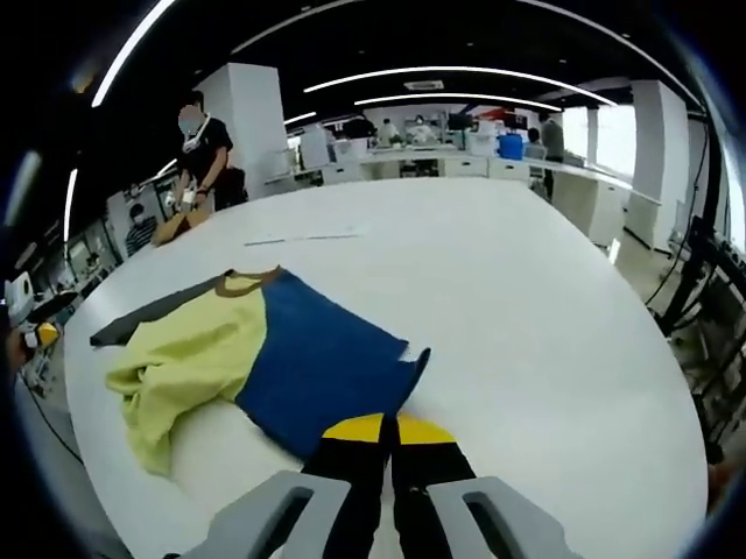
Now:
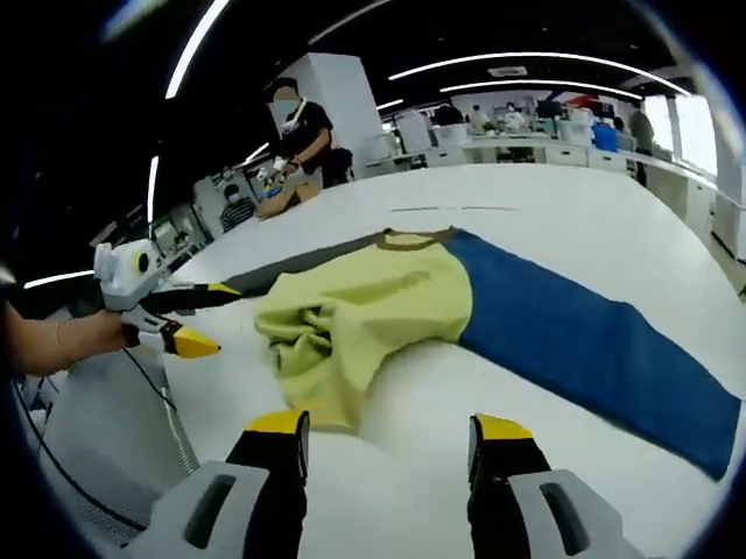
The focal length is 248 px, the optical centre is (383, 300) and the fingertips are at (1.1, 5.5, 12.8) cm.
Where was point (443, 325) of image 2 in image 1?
[221, 387]
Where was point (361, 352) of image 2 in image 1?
[155, 414]
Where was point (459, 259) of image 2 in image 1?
[266, 307]
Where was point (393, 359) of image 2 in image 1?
[189, 417]
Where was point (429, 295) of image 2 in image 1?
[226, 352]
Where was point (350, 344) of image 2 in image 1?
[145, 408]
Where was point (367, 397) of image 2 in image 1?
[169, 449]
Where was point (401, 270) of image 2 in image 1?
[216, 323]
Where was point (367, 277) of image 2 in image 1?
[189, 331]
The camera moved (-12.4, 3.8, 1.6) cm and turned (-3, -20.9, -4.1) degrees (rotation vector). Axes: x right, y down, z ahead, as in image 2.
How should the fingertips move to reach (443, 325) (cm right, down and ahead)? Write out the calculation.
Match in image 1: (221, 387)
Lens distortion: too large to triangulate
Depth ≈ 19.9 cm
Right of the camera ≈ 5.0 cm
Down from the camera ≈ 2.1 cm
Offset = (right, down, depth) - fingertips = (5.0, 2.1, 19.9) - (1.1, 5.5, 12.8) = (3.9, -3.4, 7.1) cm
Between the fingers? no
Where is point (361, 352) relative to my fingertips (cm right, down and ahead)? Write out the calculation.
Match in image 1: (155, 414)
Lens distortion: too large to triangulate
Depth ≈ 17.1 cm
Right of the camera = (x - centre x) · depth / focal length = (361 - 383) · 17.1 / 248 = -1.5 cm
Down from the camera = (y - centre y) · depth / focal length = (352 - 300) · 17.1 / 248 = 3.6 cm
Offset = (right, down, depth) - fingertips = (-1.5, 3.6, 17.1) - (1.1, 5.5, 12.8) = (-2.6, -1.9, 4.3) cm
Between the fingers? no
